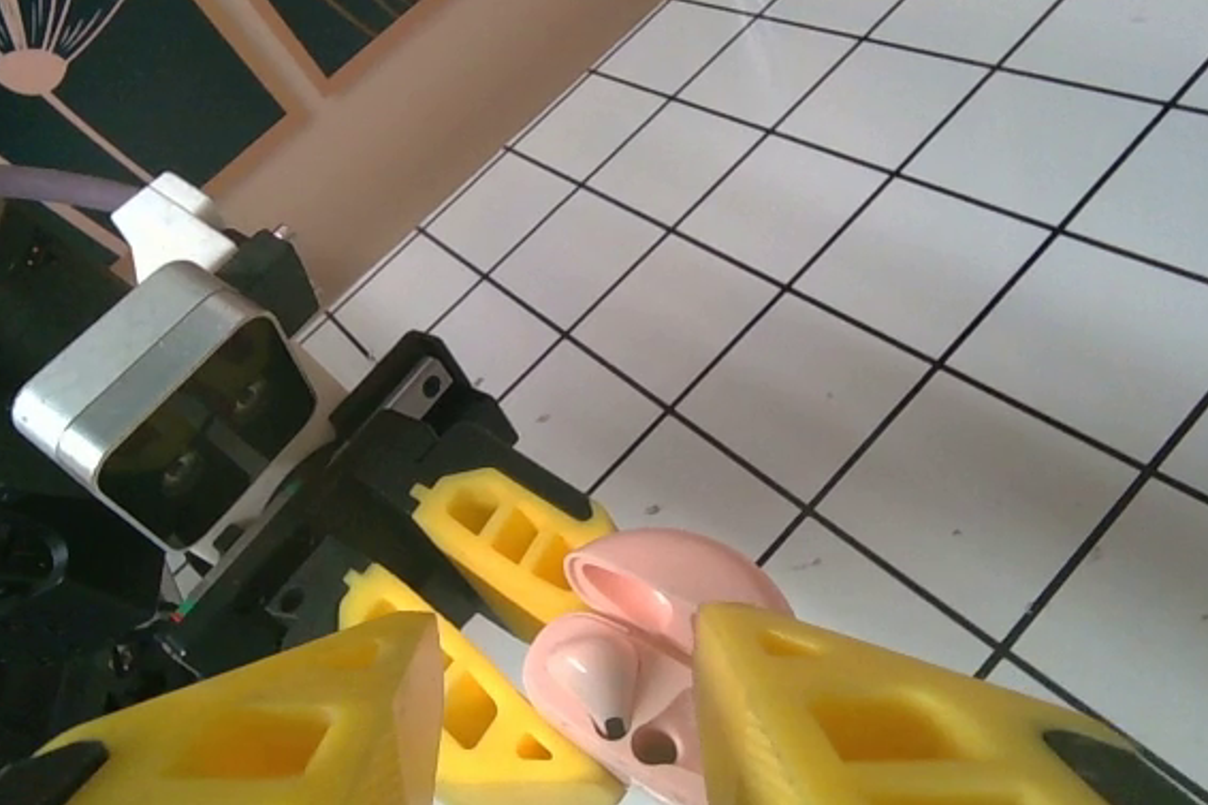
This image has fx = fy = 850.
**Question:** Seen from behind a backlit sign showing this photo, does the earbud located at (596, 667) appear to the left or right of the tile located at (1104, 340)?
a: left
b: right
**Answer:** b: right

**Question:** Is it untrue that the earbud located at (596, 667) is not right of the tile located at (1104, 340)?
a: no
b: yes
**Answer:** a: no

